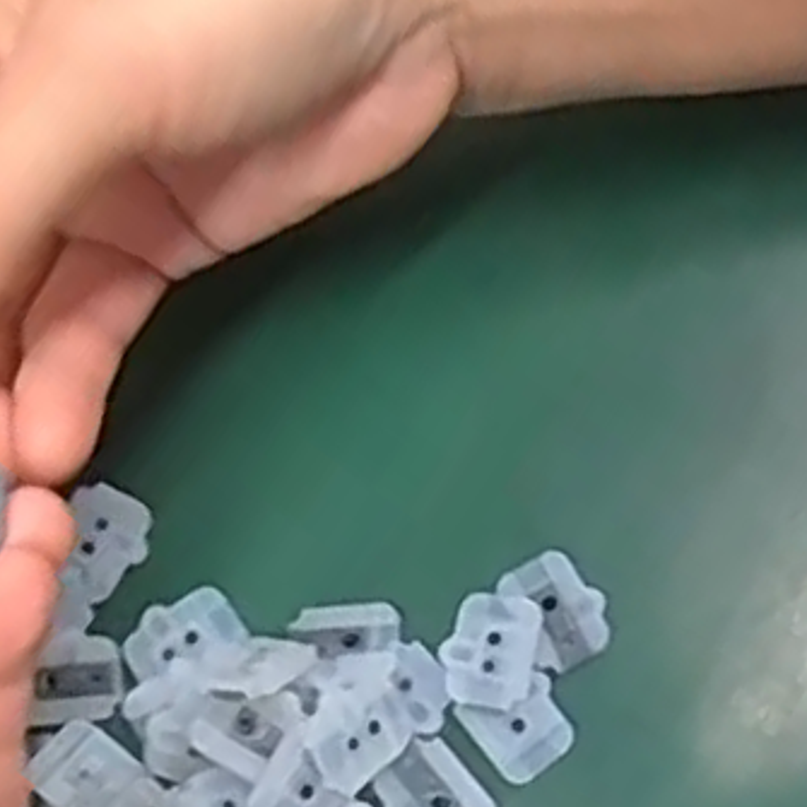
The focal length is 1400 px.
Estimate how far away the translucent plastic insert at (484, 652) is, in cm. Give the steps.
Endpoints: (495, 592), (495, 711)
Real size: about 2.2 cm
Size in pixels = 711 - 592 = 119 px
Depth = focal length * real size / size in pixels = 1400 * 2.2 / 119 = 25.9 cm
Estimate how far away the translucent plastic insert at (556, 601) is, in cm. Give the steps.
Endpoints: (528, 560), (588, 661)
Real size: about 2.2 cm
Size in pixels = sqrt((588 - 528)^2 + (661 - 560)^2) = 117 px
Depth = focal length * real size / size in pixels = 1400 * 2.2 / 117 = 26.3 cm
